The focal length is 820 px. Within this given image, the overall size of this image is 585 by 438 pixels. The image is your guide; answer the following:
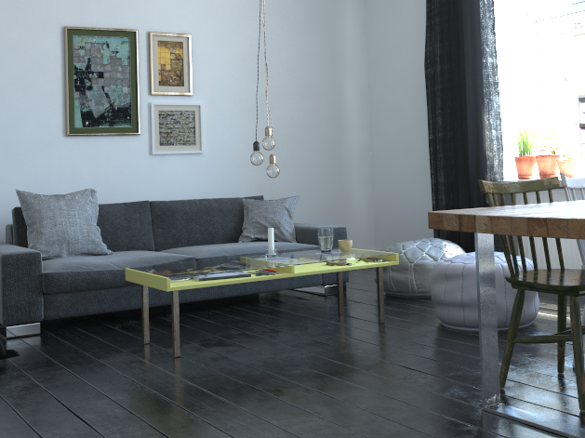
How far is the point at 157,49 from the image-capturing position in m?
6.41

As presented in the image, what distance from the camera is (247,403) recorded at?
3.27 metres

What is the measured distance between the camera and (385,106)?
7228mm

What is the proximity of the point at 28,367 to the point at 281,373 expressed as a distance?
4.15 feet

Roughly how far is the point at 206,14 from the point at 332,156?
5.51ft

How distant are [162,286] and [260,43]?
11.0 feet

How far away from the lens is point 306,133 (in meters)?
7.12

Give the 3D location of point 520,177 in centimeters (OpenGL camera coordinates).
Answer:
(172, 31, -611)

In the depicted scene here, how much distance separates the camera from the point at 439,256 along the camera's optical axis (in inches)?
219

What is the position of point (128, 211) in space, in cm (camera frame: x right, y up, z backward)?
(-117, 6, -595)

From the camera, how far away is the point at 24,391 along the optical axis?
12.0ft

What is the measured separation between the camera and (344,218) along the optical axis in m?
7.35

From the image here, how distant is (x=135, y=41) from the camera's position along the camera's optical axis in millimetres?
6312

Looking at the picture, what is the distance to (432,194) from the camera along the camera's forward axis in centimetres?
654

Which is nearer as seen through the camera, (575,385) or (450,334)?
(575,385)

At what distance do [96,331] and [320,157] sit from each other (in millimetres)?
2899

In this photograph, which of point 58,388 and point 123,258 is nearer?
point 58,388

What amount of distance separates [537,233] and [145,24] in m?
4.51

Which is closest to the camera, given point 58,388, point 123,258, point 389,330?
point 58,388

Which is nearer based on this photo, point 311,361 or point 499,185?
point 499,185

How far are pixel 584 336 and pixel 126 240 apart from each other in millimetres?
3409

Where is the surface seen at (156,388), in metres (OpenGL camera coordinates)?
(-0.57, -0.70, -3.57)

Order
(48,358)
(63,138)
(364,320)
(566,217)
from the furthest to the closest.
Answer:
(63,138) > (364,320) > (48,358) > (566,217)
